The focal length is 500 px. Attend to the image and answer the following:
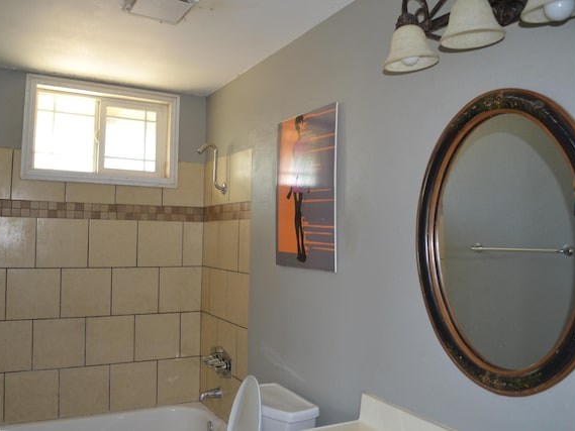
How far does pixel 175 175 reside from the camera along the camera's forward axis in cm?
343

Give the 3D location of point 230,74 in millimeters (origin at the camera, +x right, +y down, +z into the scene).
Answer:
(-345, -861, 3050)

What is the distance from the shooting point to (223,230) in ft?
10.4

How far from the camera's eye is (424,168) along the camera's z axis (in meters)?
1.65

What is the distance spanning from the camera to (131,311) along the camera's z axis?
3.26m

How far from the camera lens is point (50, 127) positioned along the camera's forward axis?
125 inches

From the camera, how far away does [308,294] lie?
2250 mm

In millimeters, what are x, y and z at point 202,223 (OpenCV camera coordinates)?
(-598, 57, 3528)

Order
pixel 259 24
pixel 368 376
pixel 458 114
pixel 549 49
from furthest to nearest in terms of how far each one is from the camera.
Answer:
pixel 259 24 → pixel 368 376 → pixel 458 114 → pixel 549 49

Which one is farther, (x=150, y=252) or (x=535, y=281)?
(x=150, y=252)

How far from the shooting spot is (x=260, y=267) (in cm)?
269

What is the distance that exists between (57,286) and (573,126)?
2.86 metres

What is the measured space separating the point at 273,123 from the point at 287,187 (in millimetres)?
416

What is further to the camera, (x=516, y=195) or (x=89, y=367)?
(x=89, y=367)

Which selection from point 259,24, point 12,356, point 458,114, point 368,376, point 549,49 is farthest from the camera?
point 12,356

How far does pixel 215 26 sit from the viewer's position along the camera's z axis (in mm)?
2343

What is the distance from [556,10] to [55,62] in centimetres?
263

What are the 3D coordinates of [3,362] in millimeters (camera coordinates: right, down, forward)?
(-1656, 860, 2903)

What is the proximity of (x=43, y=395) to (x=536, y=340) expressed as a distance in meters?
2.82

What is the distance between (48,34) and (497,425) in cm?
254

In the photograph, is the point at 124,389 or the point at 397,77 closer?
the point at 397,77

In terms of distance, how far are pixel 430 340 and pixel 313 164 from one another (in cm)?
94

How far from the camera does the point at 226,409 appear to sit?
301cm
